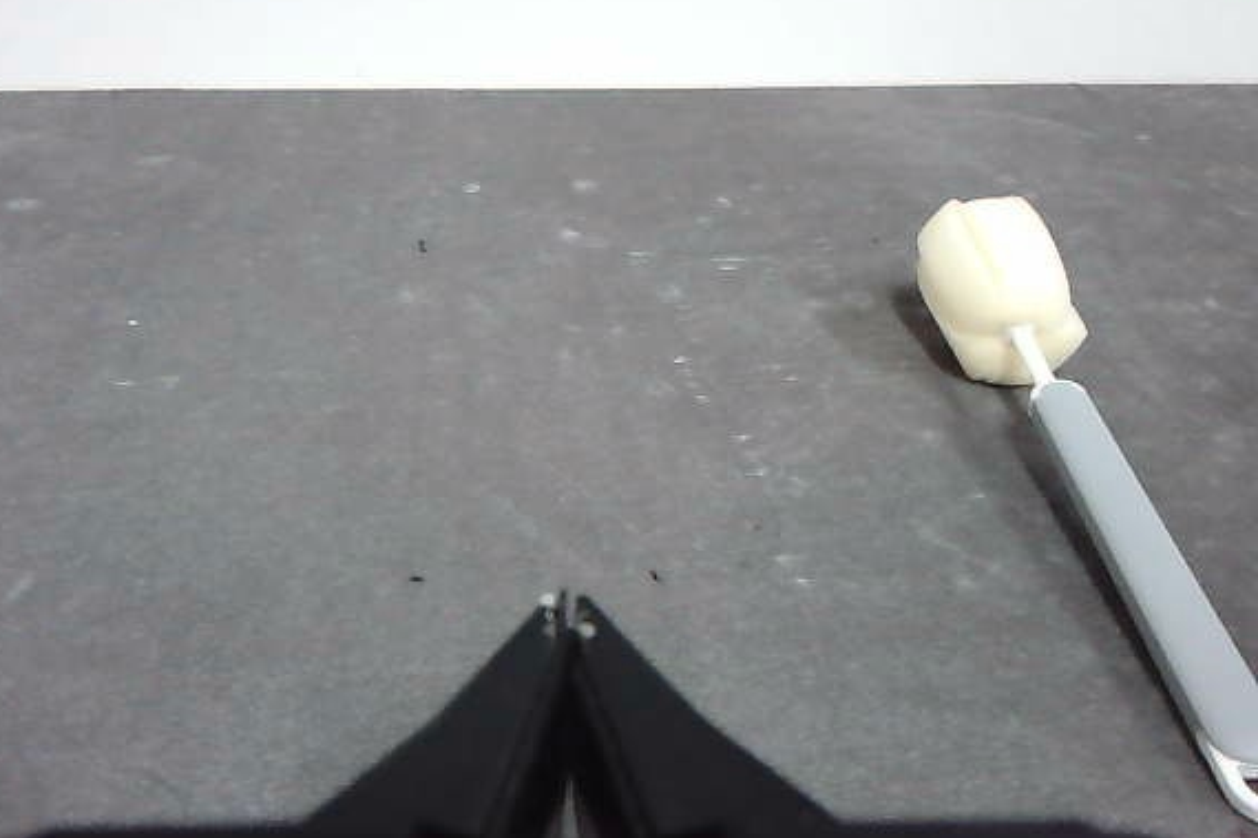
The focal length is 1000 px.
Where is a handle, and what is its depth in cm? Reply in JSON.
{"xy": [1210, 682], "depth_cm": 26.4}
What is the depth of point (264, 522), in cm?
32.4
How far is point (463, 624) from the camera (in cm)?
28.8
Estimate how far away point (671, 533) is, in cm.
32.5
